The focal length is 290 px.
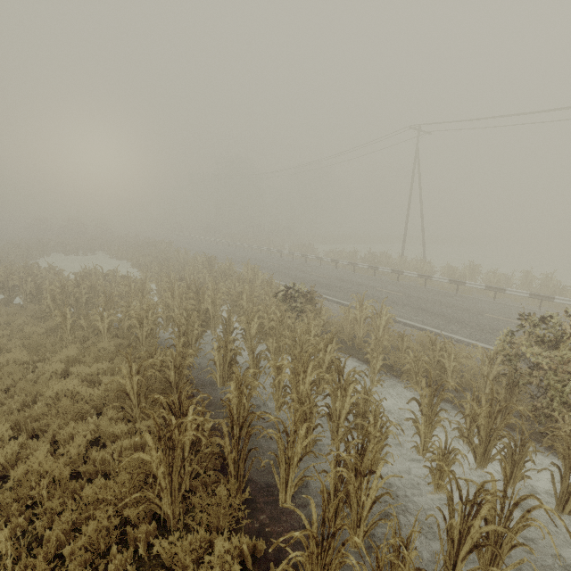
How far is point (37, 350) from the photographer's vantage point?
9.32 metres

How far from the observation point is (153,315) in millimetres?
10062

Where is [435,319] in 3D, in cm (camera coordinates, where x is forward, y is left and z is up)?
(1262, -665, -152)

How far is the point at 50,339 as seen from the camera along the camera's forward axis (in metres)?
9.53

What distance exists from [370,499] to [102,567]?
11.7 ft

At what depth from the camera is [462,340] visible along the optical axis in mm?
10758

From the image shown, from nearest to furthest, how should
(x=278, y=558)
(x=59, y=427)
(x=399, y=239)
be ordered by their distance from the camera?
(x=278, y=558), (x=59, y=427), (x=399, y=239)

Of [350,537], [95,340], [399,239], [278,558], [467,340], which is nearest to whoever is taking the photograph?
[350,537]

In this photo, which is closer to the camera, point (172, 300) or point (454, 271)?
point (172, 300)

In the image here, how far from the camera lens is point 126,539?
4.24 meters

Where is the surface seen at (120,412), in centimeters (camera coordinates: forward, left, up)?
(610, 352, -272)

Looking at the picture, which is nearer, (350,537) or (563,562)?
(350,537)

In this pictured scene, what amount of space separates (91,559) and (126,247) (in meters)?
34.4

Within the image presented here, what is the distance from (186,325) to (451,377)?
791cm

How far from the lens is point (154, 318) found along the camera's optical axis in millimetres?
9469

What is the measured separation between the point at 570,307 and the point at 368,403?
55.4 ft

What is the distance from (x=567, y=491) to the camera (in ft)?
15.5

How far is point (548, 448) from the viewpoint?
618 centimetres

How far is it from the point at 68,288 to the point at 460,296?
20.0m

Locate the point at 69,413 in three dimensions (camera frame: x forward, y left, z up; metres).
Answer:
(6.09, 4.62, -2.73)

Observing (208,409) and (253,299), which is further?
(253,299)

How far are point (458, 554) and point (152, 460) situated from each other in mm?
4265
